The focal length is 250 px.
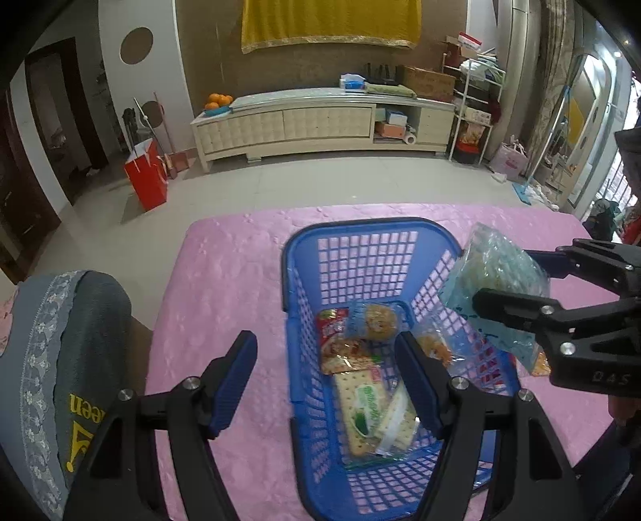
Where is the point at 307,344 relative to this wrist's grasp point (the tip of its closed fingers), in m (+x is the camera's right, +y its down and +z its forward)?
(-0.016, 0.040, 0.102)

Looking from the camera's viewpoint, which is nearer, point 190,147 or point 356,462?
point 356,462

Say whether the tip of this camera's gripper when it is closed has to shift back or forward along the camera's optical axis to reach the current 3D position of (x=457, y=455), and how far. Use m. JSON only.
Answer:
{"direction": "back", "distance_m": 0.088}

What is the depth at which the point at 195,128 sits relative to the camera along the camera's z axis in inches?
46.49

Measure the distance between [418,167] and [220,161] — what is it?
1.352 metres

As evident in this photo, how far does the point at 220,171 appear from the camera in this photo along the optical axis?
1.423m

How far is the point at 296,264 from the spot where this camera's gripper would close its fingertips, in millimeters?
111

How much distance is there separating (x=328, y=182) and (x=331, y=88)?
710mm

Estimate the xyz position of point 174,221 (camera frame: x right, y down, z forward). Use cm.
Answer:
(-81.5, -25.2, 114.2)

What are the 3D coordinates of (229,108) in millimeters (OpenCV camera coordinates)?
(-564, -954, 1167)

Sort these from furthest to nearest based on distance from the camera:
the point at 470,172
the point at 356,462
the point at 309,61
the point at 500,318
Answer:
the point at 470,172 → the point at 309,61 → the point at 356,462 → the point at 500,318

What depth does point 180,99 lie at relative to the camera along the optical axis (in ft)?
4.036

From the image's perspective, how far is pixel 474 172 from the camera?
1.439 meters

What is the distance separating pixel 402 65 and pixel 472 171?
918 millimetres

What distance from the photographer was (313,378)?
23.3cm

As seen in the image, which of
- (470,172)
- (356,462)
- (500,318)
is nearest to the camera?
(500,318)

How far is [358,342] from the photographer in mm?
289

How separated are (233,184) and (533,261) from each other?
4.794 ft

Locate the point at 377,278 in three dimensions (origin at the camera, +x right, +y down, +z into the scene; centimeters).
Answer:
(6.7, 1.3, 30.3)

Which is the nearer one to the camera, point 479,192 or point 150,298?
point 150,298

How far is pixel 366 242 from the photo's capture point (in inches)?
10.16

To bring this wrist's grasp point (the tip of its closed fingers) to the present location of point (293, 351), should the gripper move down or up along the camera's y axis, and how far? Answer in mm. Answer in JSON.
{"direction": "down", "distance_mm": 24}

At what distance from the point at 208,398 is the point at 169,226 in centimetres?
135.1

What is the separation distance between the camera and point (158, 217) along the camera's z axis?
3.871 ft

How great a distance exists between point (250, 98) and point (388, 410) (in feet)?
5.458

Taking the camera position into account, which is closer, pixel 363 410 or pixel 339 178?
pixel 363 410

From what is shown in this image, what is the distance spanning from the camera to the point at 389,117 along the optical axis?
4.333 feet
